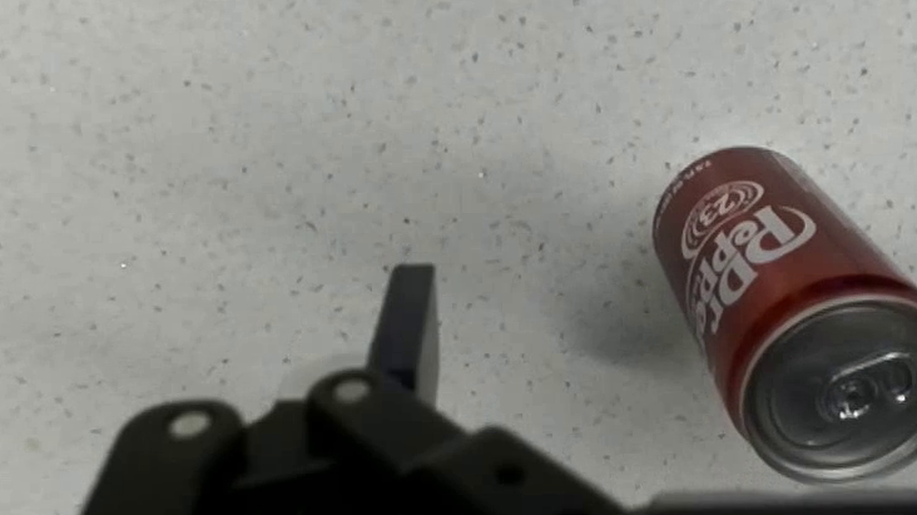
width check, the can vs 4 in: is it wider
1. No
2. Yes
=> 1.
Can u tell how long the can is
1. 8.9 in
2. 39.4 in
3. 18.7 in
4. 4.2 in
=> 4.
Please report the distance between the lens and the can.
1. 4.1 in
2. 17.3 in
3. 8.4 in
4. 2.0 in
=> 3.
